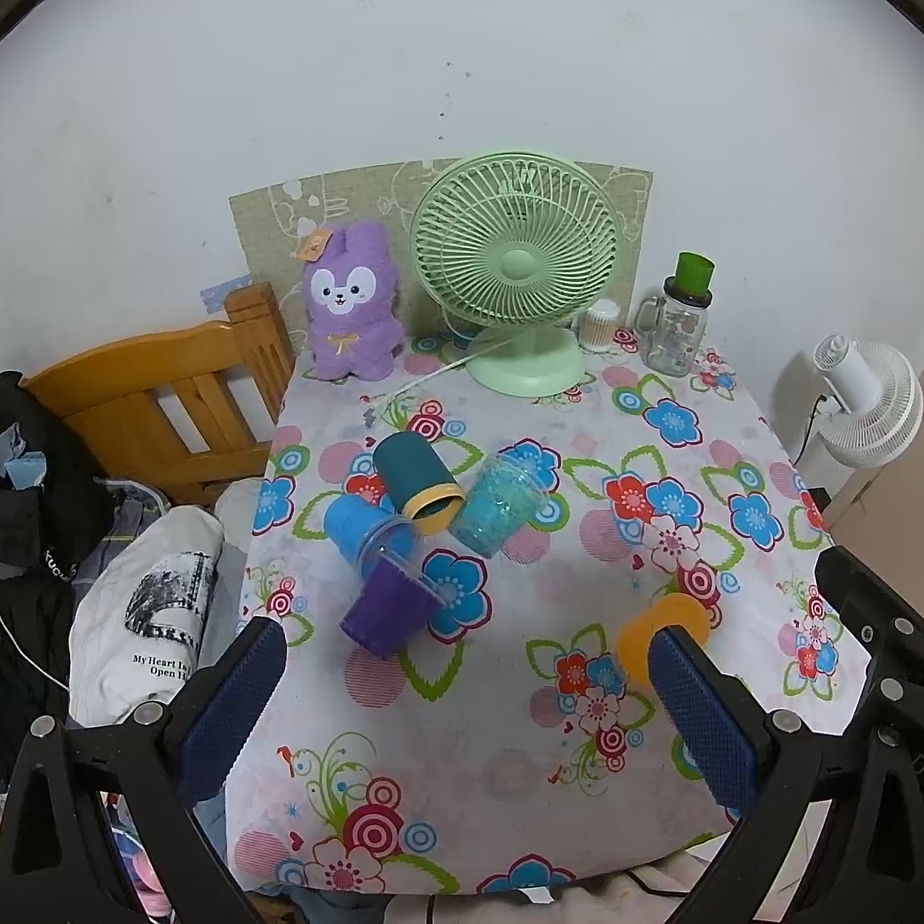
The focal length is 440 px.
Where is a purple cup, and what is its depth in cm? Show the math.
Pixel: (398, 601)
Edges: (361, 589), (421, 628)
Apparent size = sqrt((421 - 361)**2 + (628 - 589)**2) = 72 px
Actual size ~ 6.0 cm
Distance = focal length * actual size / apparent size = 440 * 6.0 / 72 = 36.7 cm
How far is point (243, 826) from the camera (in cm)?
27.2
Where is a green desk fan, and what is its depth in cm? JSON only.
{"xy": [513, 235], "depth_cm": 35.6}
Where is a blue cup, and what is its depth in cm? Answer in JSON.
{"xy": [359, 527], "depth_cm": 38.7}
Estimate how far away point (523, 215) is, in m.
0.339
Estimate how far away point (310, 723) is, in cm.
33.9
